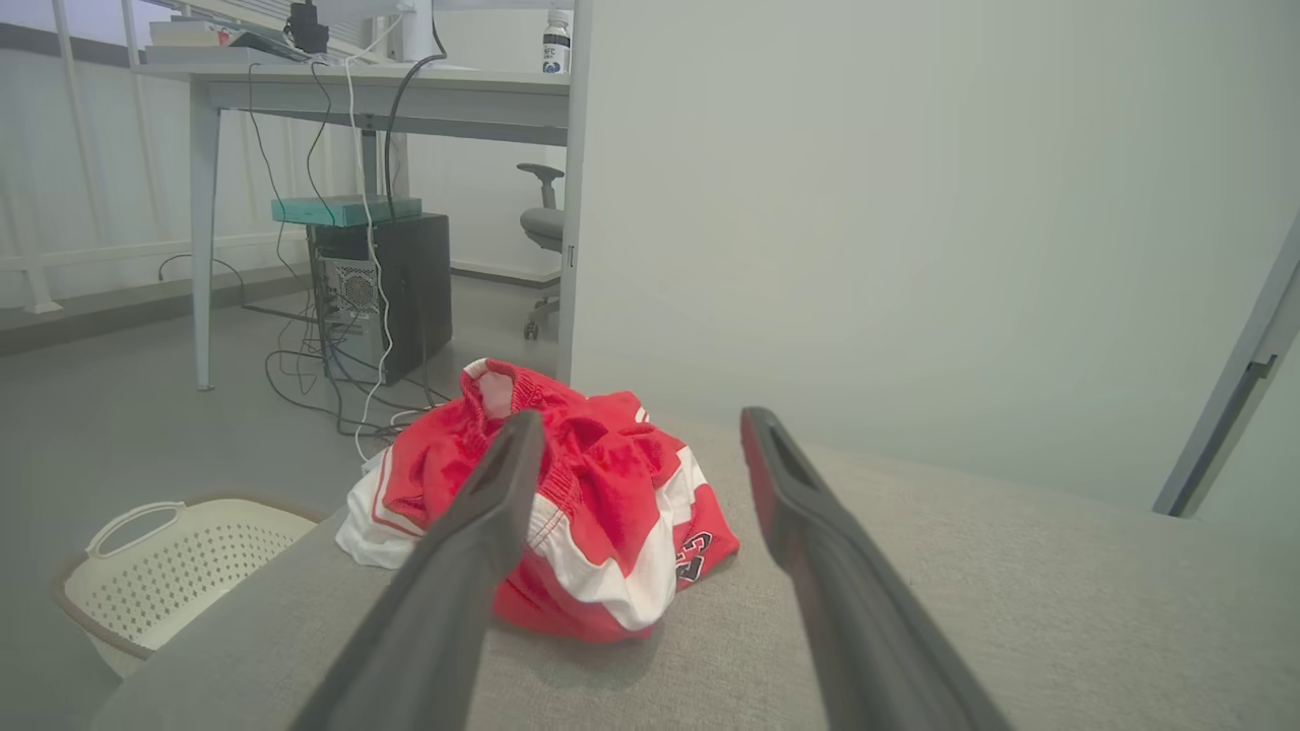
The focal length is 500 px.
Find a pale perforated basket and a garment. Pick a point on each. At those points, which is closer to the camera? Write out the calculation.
Pale perforated basket: at (133, 592), depth ≈ 61.6 cm
Garment: at (630, 534), depth ≈ 26.1 cm
Comparison: 26.1 < 61.6
Answer: garment
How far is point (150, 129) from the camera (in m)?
1.64
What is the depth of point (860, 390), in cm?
76.2
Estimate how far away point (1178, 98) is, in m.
0.55
